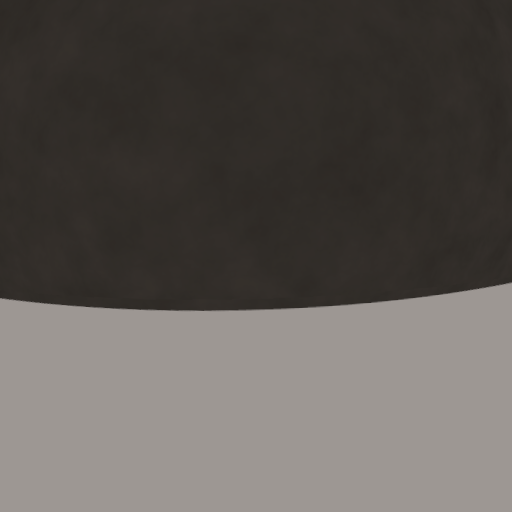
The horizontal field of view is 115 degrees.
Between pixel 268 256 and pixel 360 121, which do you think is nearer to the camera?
pixel 360 121

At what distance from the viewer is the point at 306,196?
68.0 centimetres

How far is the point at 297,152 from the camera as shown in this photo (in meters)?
0.618

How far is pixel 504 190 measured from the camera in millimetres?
706

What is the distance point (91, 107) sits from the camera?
1.619 ft

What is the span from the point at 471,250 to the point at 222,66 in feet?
3.834

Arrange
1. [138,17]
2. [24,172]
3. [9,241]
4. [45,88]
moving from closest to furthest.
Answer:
[138,17] → [45,88] → [24,172] → [9,241]

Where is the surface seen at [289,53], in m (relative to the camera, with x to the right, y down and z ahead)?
(0.082, -0.498, 0.485)

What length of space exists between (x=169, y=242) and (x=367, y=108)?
0.675 m

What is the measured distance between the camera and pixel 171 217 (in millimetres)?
675

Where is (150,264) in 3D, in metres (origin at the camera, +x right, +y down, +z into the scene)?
(-0.326, 0.026, 0.741)

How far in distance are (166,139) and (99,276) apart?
503mm

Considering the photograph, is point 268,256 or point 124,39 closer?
point 124,39

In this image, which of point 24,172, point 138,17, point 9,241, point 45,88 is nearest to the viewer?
point 138,17

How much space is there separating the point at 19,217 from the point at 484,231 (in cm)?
182.8

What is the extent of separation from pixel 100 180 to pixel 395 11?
0.981m

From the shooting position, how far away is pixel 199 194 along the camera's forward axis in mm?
651

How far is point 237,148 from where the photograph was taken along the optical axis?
23.66 inches

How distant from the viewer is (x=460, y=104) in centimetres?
54.3

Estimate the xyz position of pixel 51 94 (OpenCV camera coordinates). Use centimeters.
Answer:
(-57.2, -45.2, 44.5)

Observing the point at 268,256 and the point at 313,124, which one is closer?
the point at 313,124

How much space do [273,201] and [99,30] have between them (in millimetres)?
698

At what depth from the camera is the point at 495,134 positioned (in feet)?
1.925
